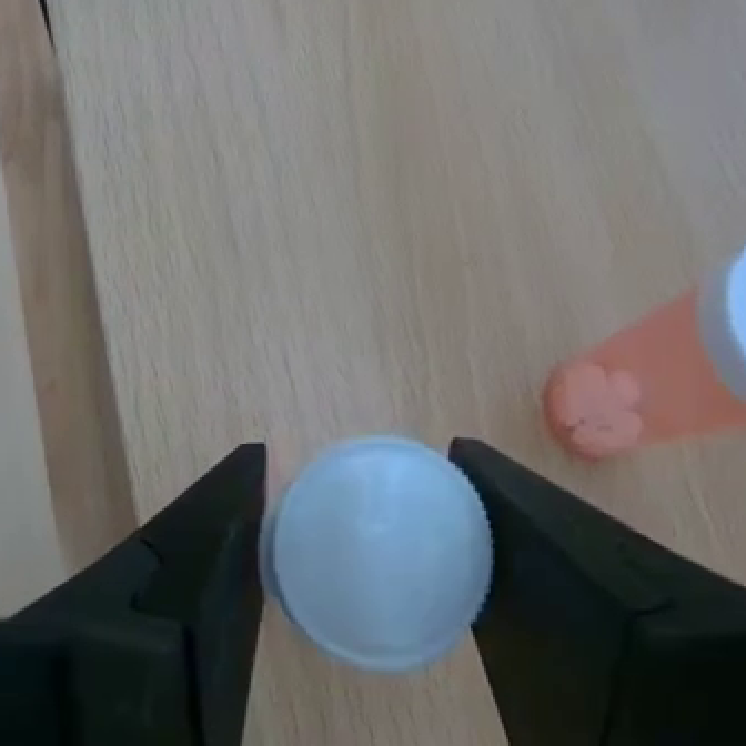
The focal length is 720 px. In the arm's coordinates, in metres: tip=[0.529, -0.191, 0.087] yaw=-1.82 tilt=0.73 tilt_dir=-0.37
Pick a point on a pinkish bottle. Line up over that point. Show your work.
Pinkish bottle: at (727, 358)
Spot straight below the gripper: (361, 473)
Gap right in the image ~ 0.047 m
Gap up in the image ~ 0.012 m
Image right, in the arm's axes = (cos(yaw), sin(yaw)) = (cos(-1.82), sin(-1.82)) = (-0.247, -0.969)
Image up, in the arm's axes = (-sin(yaw), cos(yaw)) = (0.969, -0.247)
Move = gap right * image right + gap up * image up = 0.047 * (-0.247, -0.969) + 0.012 * (0.969, -0.247) = (0.000, -0.049) m
Target = tip + move = (0.529, -0.191) + (0.000, -0.049) = (0.529, -0.240) m
Distance to move = sqrt(0.000**2 + (-0.049)**2) = 0.049 m
Lined up before the move (within 0.02 m)? 0.049 >= 0.02, so no
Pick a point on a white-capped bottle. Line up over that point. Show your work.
White-capped bottle: at (376, 551)
Spot straight below the gripper: (361, 473)
Gap right in the image ~ -0.004 m
Gap up in the image ~ -0.014 m
Image right, in the arm's axes = (cos(yaw), sin(yaw)) = (cos(-1.82), sin(-1.82)) = (-0.247, -0.969)
Image up, in the arm's axes = (-sin(yaw), cos(yaw)) = (0.969, -0.247)
Move = gap right * image right + gap up * image up = -0.004 * (-0.247, -0.969) + (-0.014) * (0.969, -0.247) = (-0.013, 0.007) m
Target = tip + move = (0.529, -0.191) + (-0.013, 0.007) = (0.516, -0.184) m
Distance to move = sqrt((-0.013)**2 + 0.007**2) = 0.015 m
Lined up before the move (within 0.02 m)? 0.015 < 0.02, so yes
